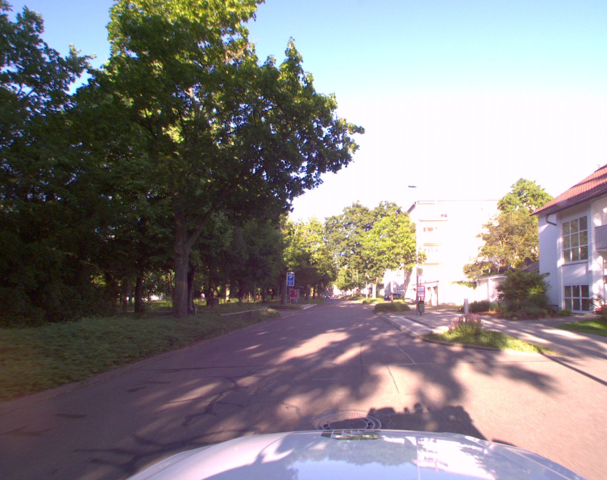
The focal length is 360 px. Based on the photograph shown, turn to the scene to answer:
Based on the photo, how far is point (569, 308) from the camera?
17323 millimetres

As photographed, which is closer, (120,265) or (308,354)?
(308,354)

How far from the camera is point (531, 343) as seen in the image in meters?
8.91

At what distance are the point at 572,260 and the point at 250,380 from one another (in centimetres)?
1824

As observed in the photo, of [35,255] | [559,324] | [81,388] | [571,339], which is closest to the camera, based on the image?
[81,388]

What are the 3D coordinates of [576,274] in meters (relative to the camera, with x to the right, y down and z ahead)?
(13.80, 1.62, 16.75)

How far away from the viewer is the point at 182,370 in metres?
7.71

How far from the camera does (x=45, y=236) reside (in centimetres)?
1497

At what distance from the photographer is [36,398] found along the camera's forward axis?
19.4ft

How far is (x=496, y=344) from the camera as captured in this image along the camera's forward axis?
29.6ft

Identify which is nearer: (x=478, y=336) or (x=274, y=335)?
(x=478, y=336)

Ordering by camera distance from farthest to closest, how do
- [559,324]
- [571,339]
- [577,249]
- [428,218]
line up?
[428,218]
[577,249]
[559,324]
[571,339]

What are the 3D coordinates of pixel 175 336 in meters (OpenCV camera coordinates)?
(-3.68, 2.83, 10.82)

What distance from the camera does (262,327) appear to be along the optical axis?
17427mm

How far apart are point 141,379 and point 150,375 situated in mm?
270

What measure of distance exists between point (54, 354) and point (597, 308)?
16.7m

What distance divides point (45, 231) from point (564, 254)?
23.5m

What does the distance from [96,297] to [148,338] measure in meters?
8.89

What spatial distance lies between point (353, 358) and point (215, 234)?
566 inches

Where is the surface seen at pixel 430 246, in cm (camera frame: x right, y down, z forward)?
(2102, 111, 5782)

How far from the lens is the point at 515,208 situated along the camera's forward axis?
40861mm

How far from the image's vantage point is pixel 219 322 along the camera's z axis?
594 inches

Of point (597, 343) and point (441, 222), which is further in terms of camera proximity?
point (441, 222)
